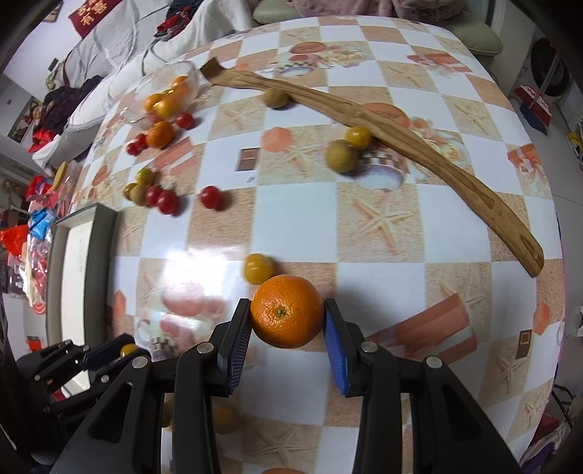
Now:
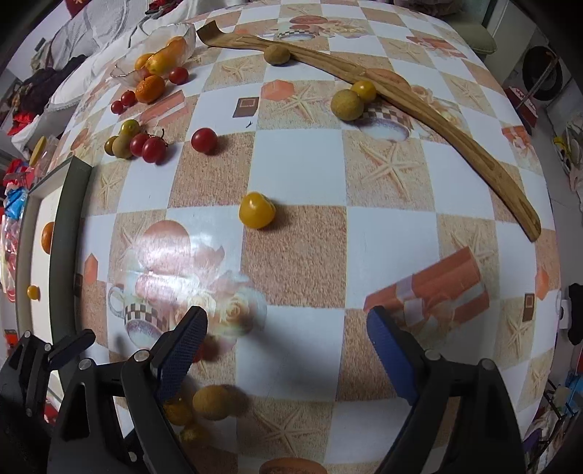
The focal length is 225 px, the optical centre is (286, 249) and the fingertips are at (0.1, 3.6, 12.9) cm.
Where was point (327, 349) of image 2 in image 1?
[316, 385]
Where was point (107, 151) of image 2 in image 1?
[126, 197]
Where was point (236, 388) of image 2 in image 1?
[242, 410]
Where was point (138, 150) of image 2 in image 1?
[154, 201]
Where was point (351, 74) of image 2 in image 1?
[346, 116]
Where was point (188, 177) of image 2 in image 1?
[199, 231]
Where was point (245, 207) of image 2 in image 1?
[247, 268]
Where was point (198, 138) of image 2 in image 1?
[205, 196]
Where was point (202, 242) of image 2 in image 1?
[213, 292]
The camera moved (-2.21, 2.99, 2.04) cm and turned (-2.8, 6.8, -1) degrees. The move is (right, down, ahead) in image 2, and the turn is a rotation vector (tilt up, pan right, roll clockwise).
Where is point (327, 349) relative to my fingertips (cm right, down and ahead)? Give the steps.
In image 1: (316, 385)
Lens distortion: significant, but it mostly cancels in the depth
Without the rotation = (316, 385) rotated by (2.8, -6.8, 1) degrees = (286, 370)
Shift in x = 286 - 327 = -41 px
Pixels from centre = 286 - 286 = 0 px
Depth = (focal length * move right - pixels from centre * move ahead) / shift = (225 * (-2.21) - 0 * 2.04) / (-41) = (-497.25 - 0) / (-41) = -497.25 / (-41) = 12.1 cm
Right of the camera: about 2.4 cm
Down from the camera: about 5.9 cm
From the fingertips = (right, down, depth) - fingertips = (2.4, 5.9, 12.1) - (0.1, 3.6, 12.9) = (2.3, 2.3, -0.8) cm
Would closing now pinch that exact spot? no
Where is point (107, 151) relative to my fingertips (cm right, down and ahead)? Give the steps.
In image 1: (126, 197)
Lens distortion: too large to triangulate
Depth by eye: about 16.5 cm
Right of the camera: about -19.1 cm
Down from the camera: about -10.4 cm
From the fingertips = (right, down, depth) - fingertips = (-19.1, -10.4, 16.5) - (0.1, 3.6, 12.9) = (-19.2, -14.0, 3.6) cm
Would closing now pinch that exact spot? no
